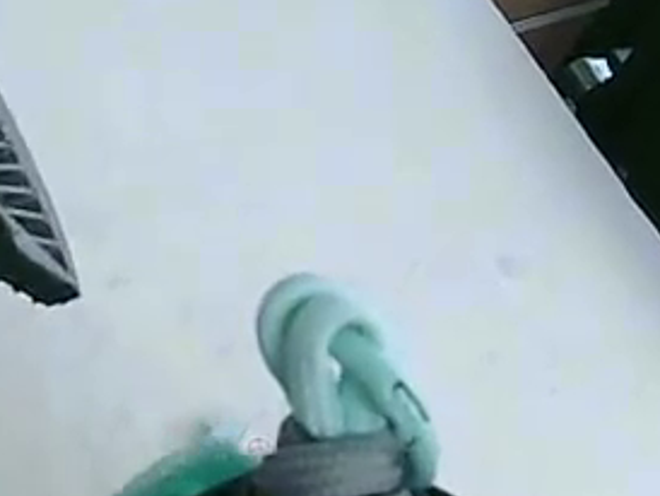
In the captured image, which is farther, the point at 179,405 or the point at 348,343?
the point at 179,405

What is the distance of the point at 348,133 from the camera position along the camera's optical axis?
1.537ft

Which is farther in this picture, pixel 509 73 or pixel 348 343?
pixel 509 73

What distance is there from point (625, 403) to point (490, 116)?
0.491 feet

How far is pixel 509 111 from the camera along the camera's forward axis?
1.728ft

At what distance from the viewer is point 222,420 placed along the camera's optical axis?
1.220 feet

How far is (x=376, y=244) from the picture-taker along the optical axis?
44.4 centimetres

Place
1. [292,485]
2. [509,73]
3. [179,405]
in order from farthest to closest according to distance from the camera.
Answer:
[509,73]
[179,405]
[292,485]

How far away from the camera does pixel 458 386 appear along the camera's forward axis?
1.402 ft

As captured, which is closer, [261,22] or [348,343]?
[348,343]

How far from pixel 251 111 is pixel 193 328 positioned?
0.107 m

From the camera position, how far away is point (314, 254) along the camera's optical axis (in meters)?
0.427

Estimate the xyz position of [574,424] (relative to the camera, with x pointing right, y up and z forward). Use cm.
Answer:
(10.2, -7.4, 44.6)

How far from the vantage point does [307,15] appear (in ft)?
1.622

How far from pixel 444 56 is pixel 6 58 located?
0.684 feet

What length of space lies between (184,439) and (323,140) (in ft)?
0.503

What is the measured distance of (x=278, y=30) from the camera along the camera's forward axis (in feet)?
1.576

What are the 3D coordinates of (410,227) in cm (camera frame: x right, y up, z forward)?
(3.4, 0.9, 45.8)

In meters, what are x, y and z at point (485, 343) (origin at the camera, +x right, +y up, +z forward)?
(0.064, -0.039, 0.445)

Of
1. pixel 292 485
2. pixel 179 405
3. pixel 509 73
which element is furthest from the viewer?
pixel 509 73

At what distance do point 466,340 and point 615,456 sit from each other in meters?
0.082

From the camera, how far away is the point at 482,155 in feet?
1.646

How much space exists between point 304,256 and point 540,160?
15.3 centimetres
